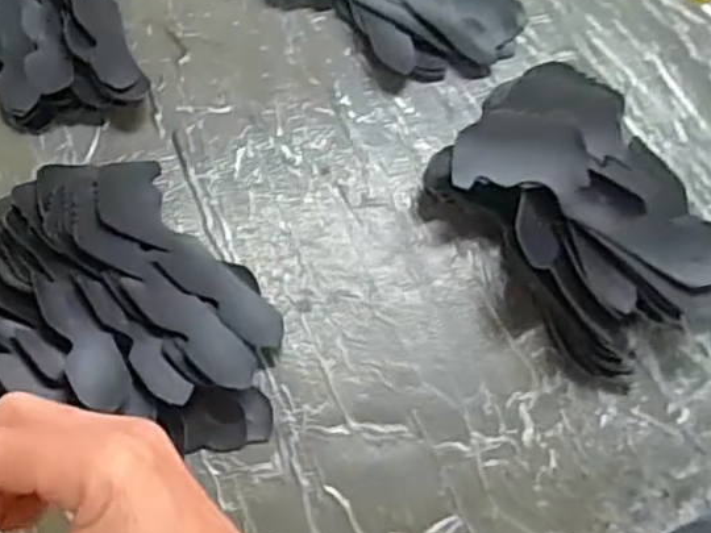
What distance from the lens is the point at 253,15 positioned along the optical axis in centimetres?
55.0

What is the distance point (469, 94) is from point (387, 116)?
0.06 metres

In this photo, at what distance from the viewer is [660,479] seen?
17.51 inches

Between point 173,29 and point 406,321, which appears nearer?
point 406,321

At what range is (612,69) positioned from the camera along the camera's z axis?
1.848ft

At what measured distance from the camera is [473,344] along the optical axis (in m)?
0.47

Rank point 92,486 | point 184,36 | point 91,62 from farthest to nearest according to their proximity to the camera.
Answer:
point 184,36
point 91,62
point 92,486

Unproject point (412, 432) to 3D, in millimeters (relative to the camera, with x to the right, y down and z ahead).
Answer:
(27, 83, 441)

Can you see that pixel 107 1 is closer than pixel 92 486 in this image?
No

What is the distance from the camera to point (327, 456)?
430 millimetres

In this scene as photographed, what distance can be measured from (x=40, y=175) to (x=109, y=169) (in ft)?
0.13

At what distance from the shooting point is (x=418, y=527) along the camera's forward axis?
418 mm

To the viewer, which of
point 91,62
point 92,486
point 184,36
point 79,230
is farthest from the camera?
point 184,36

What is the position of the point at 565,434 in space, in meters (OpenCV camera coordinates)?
(0.103, 0.083, 0.450)

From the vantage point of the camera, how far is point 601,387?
463 millimetres

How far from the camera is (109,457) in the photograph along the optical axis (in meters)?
0.25

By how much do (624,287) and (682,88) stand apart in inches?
6.81

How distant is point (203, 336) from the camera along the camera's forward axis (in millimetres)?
427

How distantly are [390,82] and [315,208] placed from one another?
0.10 metres

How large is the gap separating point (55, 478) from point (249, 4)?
0.39 meters

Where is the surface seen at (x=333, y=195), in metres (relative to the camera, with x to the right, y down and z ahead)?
(-0.013, -0.042, 0.497)

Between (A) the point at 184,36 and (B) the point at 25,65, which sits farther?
(A) the point at 184,36

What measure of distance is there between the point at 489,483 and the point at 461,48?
0.27 m
